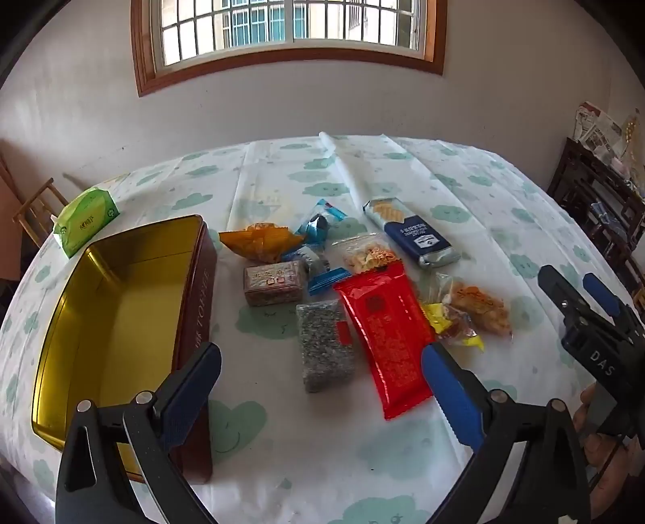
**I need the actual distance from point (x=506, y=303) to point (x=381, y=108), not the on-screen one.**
~119.9 cm

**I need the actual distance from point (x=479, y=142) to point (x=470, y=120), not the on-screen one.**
~16.9 cm

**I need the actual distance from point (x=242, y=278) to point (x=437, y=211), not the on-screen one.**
~27.3 cm

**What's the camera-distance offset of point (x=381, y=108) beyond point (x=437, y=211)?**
~71.1 cm

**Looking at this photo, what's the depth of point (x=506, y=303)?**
~21.0 cm

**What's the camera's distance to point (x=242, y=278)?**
~23.5 cm

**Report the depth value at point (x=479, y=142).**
~116.9 cm

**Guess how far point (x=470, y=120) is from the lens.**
~106.8 cm

